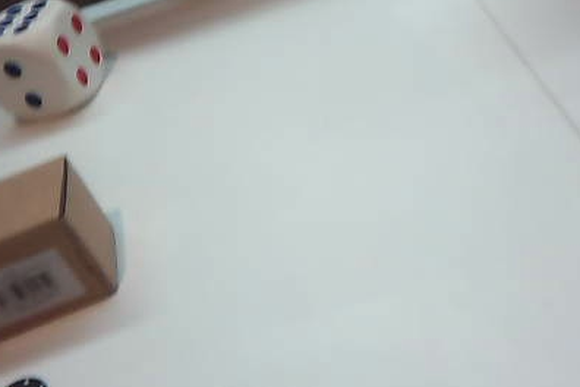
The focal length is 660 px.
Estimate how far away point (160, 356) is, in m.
0.363
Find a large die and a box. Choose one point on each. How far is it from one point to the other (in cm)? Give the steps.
Large die: pixel (38, 49), depth ≈ 56.1 cm
Box: pixel (15, 254), depth ≈ 37.8 cm
Difference across the image ≈ 15.4 cm
Depth difference = 56.1 - 37.8 = 18.3 cm
Distance = sqrt(difference across the image^2 + depth difference^2) = sqrt(15.4^2 + 18.3^2) = 23.9 cm
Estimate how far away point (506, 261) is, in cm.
34.5
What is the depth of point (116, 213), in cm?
47.4
